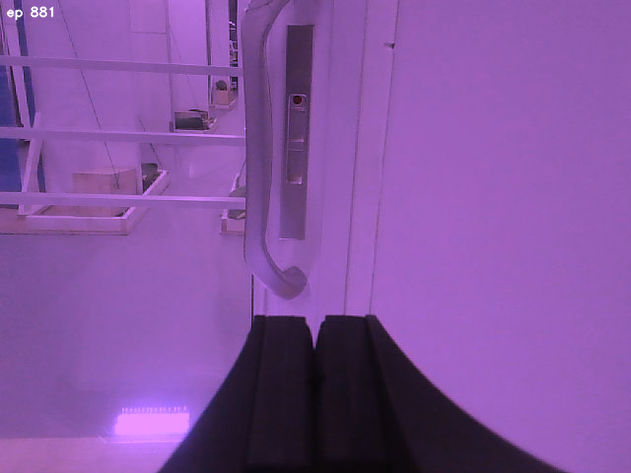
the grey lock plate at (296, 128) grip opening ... 2.5 cm
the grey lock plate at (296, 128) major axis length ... 21.7 cm
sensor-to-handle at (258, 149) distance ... 43.9 cm
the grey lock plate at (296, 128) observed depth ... 49.8 cm
